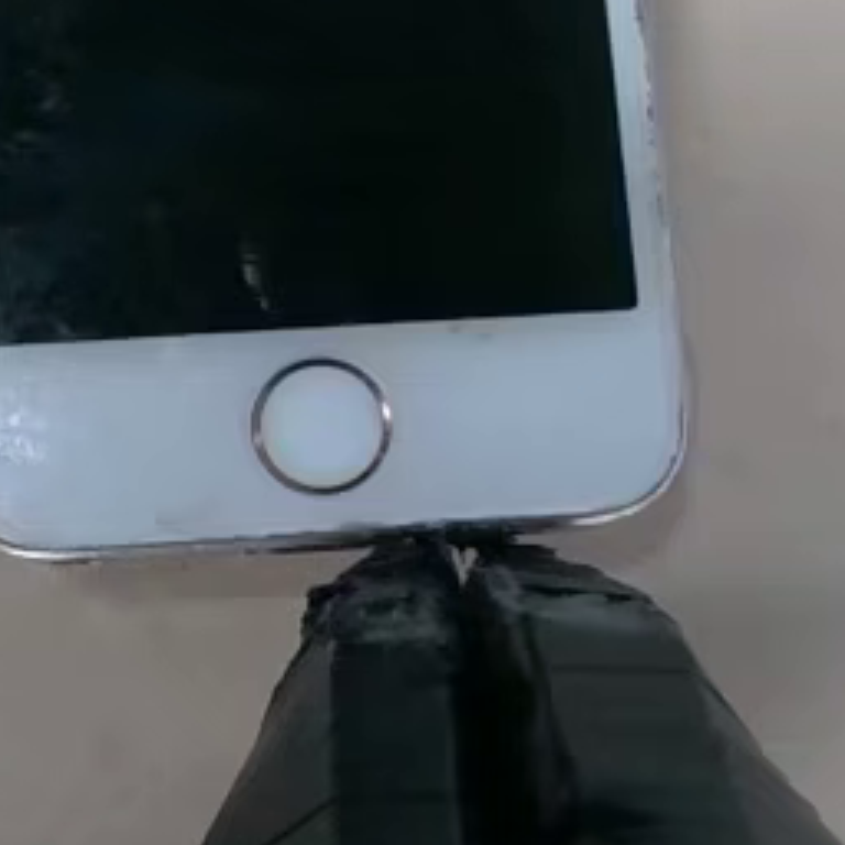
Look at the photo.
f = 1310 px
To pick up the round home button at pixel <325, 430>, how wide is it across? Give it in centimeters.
1.0 centimeters
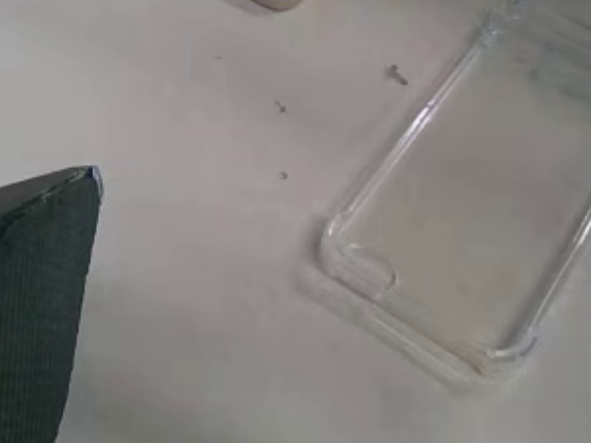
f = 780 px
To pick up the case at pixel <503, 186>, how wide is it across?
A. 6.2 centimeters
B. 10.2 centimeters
A
